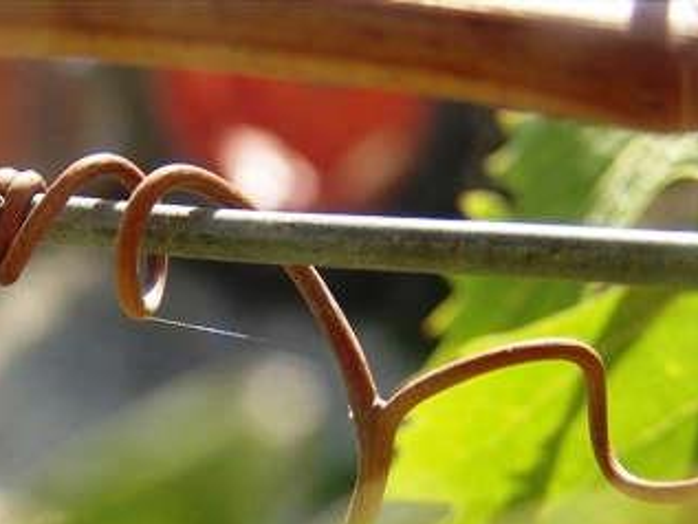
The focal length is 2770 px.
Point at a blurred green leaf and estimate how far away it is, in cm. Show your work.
Position in the image: (562, 197)
Edge pixels: (434, 357), (641, 133)
Size in the image = sqrt((641 - 434)^2 + (357 - 133)^2) = 305 px
Actual size ≈ 5.0 cm
Distance = focal length * actual size / size in the image = 2770 * 5.0 / 305 = 45.4 cm
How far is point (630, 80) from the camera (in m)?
0.328
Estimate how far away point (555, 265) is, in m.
0.310
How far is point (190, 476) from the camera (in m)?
0.237
